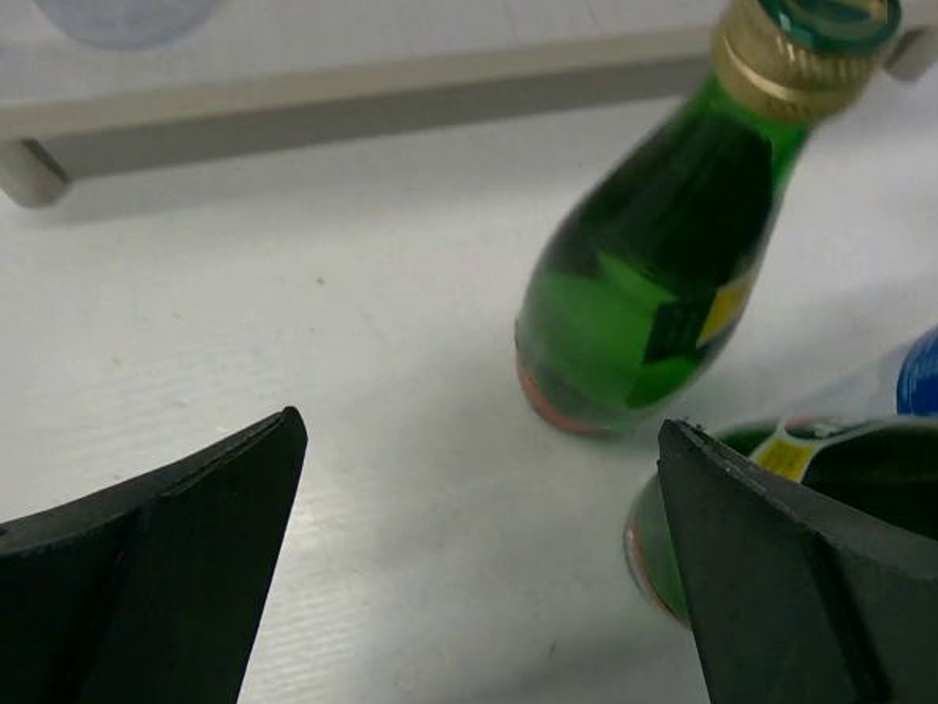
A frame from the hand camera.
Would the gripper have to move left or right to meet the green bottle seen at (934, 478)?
right
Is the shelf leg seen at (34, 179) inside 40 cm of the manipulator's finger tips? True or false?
true
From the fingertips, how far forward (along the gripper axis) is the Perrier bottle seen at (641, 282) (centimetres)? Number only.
3.2
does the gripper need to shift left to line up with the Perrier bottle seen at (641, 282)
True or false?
false
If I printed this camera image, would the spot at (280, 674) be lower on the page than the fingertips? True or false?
true
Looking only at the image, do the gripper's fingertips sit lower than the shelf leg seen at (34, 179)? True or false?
true
